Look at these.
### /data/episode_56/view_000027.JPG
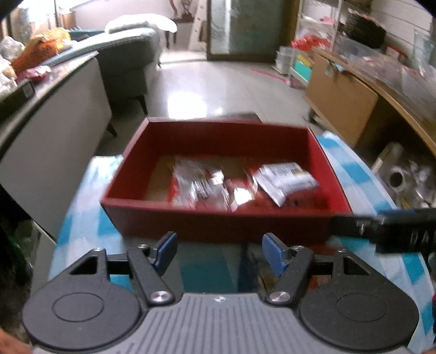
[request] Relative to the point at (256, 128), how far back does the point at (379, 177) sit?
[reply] Depth difference is 4.2 inches.
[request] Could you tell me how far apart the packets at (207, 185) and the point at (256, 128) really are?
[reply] ~5.3 inches
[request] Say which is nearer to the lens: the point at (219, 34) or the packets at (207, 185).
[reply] The packets at (207, 185) is closest.
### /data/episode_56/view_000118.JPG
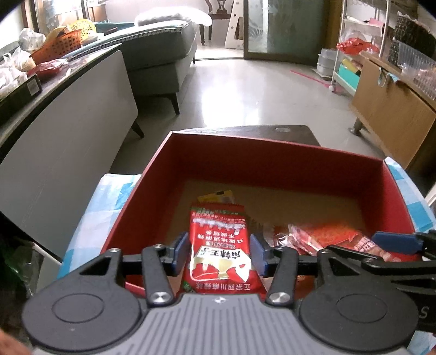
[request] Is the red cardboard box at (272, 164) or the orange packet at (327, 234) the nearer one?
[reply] The orange packet is the nearer one.
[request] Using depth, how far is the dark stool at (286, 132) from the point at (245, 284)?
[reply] Just about 12.6 inches.
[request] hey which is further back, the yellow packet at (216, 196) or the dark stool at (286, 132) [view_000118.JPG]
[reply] It would be the dark stool.
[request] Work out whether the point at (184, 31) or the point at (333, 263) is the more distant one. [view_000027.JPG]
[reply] The farther one is the point at (184, 31).
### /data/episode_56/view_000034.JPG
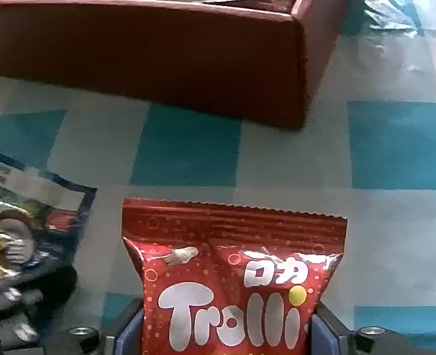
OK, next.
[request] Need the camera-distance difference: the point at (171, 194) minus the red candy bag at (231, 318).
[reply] 3.7 inches more distance.
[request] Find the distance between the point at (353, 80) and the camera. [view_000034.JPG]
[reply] That's 9.2 inches.
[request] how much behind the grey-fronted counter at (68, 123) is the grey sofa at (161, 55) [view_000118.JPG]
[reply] Roughly 11.3 inches farther from the camera.
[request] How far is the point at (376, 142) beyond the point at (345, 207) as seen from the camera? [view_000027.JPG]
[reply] 13.9 inches.
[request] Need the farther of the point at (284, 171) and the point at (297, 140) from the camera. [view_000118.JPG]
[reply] The point at (297, 140), by depth.
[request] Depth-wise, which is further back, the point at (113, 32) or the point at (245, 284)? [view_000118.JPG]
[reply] It's the point at (113, 32).
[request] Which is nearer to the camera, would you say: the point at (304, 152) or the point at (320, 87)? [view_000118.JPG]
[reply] The point at (304, 152), it seems.
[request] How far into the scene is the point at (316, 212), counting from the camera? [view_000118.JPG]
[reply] It's 9.2 inches away.
